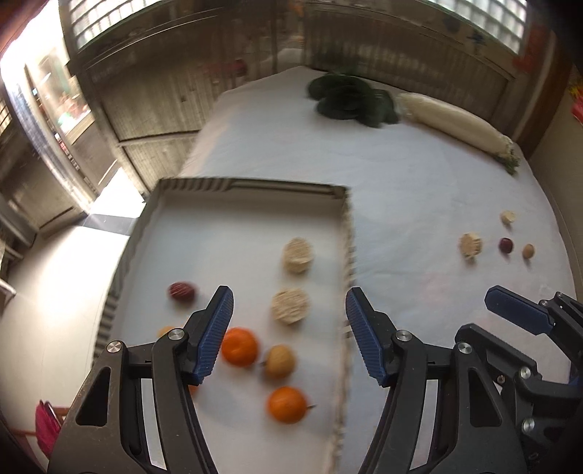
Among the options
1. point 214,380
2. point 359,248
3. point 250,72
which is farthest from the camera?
point 250,72

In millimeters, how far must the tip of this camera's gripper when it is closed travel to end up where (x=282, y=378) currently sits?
79

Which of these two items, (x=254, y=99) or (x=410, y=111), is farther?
(x=254, y=99)

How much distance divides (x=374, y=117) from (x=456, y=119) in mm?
188

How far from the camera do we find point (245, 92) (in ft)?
1.393

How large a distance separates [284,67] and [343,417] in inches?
27.03

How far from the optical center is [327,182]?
0.275 m

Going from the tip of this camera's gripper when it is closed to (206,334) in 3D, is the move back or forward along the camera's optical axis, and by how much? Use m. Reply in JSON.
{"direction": "back", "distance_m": 0.052}

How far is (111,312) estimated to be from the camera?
0.533 feet

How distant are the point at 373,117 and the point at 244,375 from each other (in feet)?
1.398

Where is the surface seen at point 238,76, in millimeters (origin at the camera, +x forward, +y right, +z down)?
(512, -145, -463)

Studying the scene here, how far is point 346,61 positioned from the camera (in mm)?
443

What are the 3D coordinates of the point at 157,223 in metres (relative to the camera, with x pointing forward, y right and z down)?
(0.242, -0.160, -0.018)

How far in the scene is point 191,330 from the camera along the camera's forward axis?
79 millimetres

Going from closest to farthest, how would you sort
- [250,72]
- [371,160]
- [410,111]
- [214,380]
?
[214,380] < [371,160] < [410,111] < [250,72]

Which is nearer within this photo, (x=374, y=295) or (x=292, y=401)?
(x=292, y=401)

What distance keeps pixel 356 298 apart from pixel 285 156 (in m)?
0.246

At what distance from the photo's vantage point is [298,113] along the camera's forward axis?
0.365 meters

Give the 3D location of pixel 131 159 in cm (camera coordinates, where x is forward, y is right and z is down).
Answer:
(84.2, -75.9, -37.9)

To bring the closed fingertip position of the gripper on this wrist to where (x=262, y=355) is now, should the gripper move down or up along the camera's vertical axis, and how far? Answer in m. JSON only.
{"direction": "down", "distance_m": 0.066}

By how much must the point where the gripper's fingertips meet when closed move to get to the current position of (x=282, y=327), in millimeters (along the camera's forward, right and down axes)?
(57, -5, 44)

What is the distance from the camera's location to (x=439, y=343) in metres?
0.172

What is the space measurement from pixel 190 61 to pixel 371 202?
0.647 m

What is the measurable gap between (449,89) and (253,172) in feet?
2.043

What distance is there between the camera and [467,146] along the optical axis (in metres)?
0.342

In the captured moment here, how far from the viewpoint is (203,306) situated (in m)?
0.196

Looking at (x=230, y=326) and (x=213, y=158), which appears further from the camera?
(x=213, y=158)
